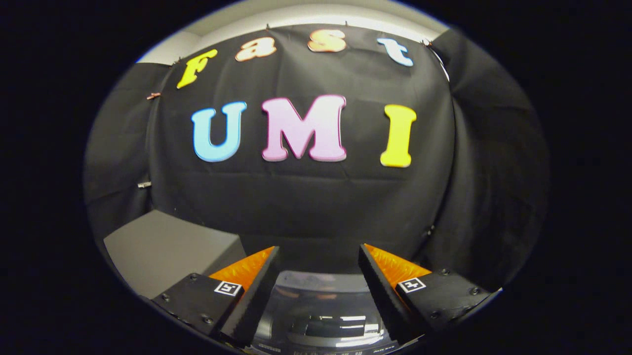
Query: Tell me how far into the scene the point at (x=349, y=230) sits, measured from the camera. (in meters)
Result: 0.777 meters.
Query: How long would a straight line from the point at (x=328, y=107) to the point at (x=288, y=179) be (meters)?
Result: 0.394 meters.
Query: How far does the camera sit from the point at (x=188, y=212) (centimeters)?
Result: 74.2 centimeters.
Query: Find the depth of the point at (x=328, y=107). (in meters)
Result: 0.597 meters.
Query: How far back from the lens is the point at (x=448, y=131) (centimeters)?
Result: 60.8 centimeters.
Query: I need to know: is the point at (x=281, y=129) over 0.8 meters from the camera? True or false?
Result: False.
